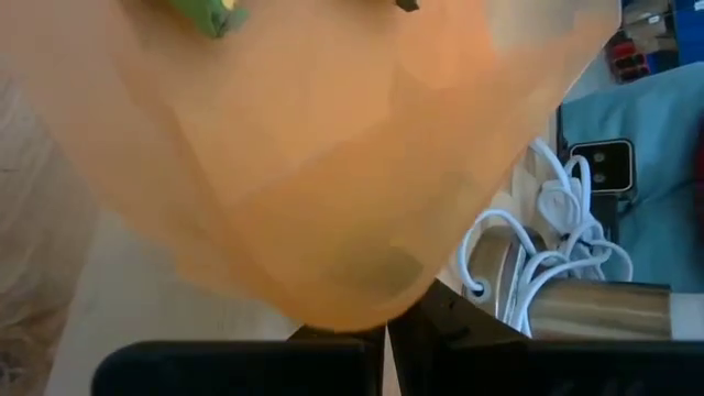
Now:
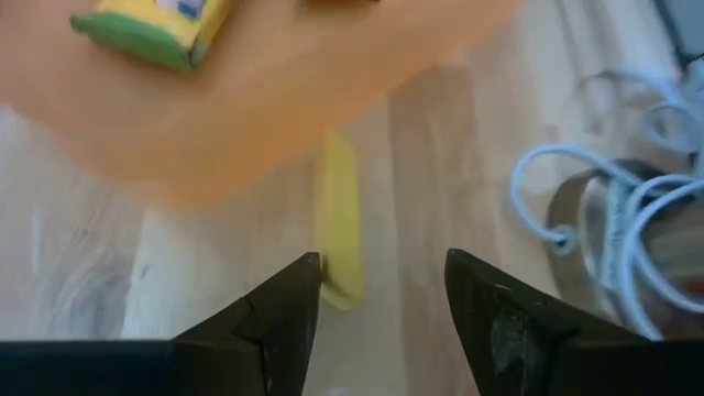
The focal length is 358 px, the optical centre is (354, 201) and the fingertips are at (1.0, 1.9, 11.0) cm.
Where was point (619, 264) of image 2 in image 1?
[515, 319]
